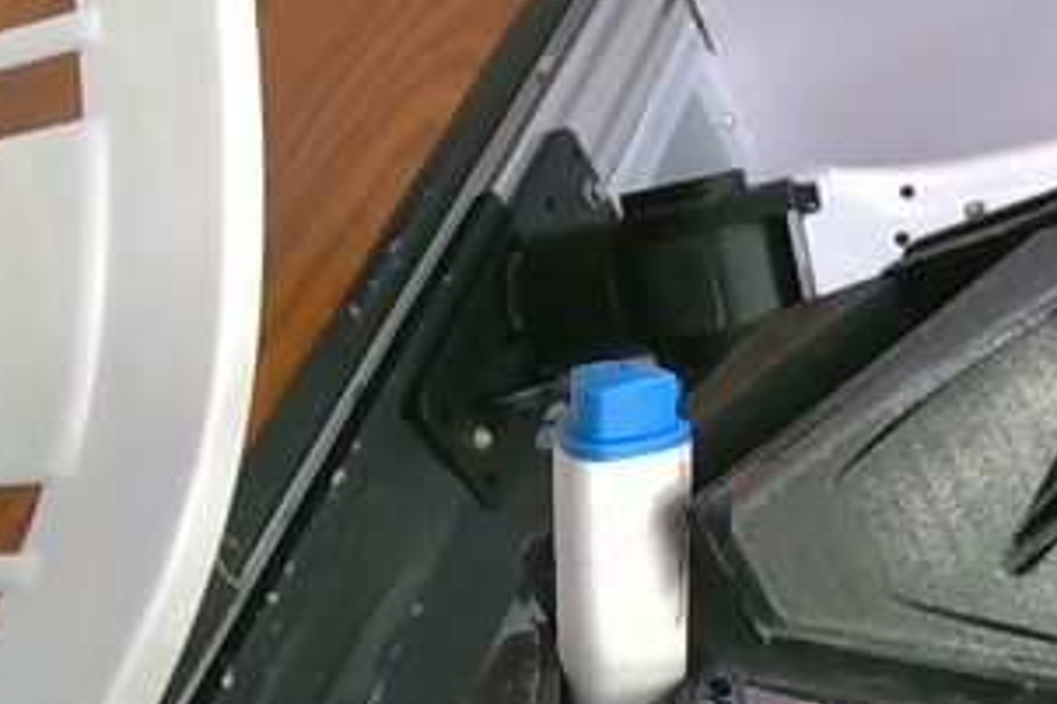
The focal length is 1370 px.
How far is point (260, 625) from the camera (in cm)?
46.5
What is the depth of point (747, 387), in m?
0.167
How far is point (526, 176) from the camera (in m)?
0.636
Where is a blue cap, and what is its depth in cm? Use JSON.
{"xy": [624, 404], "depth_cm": 12.4}
